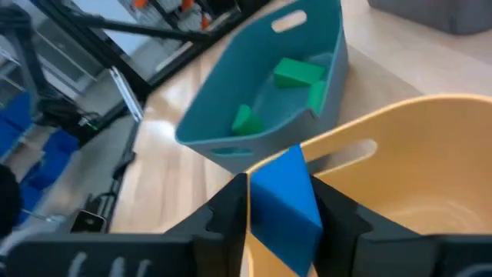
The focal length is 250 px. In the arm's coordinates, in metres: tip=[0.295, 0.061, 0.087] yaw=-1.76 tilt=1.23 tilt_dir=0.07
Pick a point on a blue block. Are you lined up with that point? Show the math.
Blue block: at (284, 206)
Going straight down, the gripper lands at: (347, 252)
Gap right in the image: about 0.011 m (measured parallel to the ground, though from here the point appears left of the landing spot)
Gap up in the image: about -0.022 m (measured parallel to the ground, though from here the point appears above the landing spot)
Image right, in the arm's axes = (cos(yaw), sin(yaw)) = (cos(-1.76), sin(-1.76)) = (-0.188, -0.982)
Image up, in the arm's axes = (-sin(yaw), cos(yaw)) = (0.982, -0.188)
Move = gap right * image right + gap up * image up = 0.011 * (-0.188, -0.982) + (-0.022) * (0.982, -0.188) = (-0.024, -0.007) m
New position = tip + move = (0.295, 0.061) + (-0.024, -0.007) = (0.271, 0.054) m
Distance to move = sqrt((-0.024)^2 + (-0.007)^2) = 0.025 m
Lined up (within 0.02 m)? 0.025 >= 0.02, so no
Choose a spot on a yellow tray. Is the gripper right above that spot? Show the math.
Yellow tray: at (407, 146)
Going straight down, the gripper lands at: (347, 252)
Gap right in the image: about 0.058 m
Gap up in the image: about 0.031 m
Image right, in the arm's axes = (cos(yaw), sin(yaw)) = (cos(-1.76), sin(-1.76)) = (-0.188, -0.982)
Image up, in the arm's axes = (-sin(yaw), cos(yaw)) = (0.982, -0.188)
Move = gap right * image right + gap up * image up = 0.058 * (-0.188, -0.982) + 0.031 * (0.982, -0.188) = (0.020, -0.063) m
New position = tip + move = (0.295, 0.061) + (0.020, -0.063) = (0.315, -0.002) m
Distance to move = sqrt(0.020^2 + (-0.063)^2) = 0.066 m
Lined up (within 0.02 m)? 0.066 >= 0.02, so no
